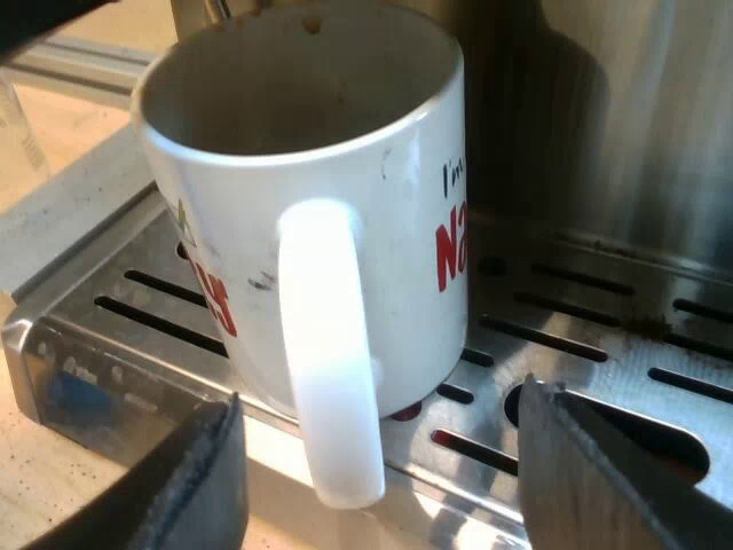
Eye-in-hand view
Input: Q: distance between the espresso machine seen at 641,115 and the point at 20,377 (inches)? Round it.
Output: 10
Input: how far the point at 599,401 from the loop handle seen at 332,355
Answer in inches. Round it.
Output: 4
Input: Can you estimate how far the point at 480,287 is from the point at 345,463 (inches)? Round it.
Output: 5
Input: how far apart the point at 391,376 and the point at 576,31
Answer in inches. Round it.
Output: 5
Input: Please tell me the depth of the point at 585,471 as seen from the camera. Answer in inches. Round it.
Output: 4
Input: How far is the loop handle seen at 332,355 from where the picture was taken (inches)? Round it.
Output: 5
Input: Work out which of the point at 20,377 and the point at 599,401 is closer to the camera.
Output: point at 599,401
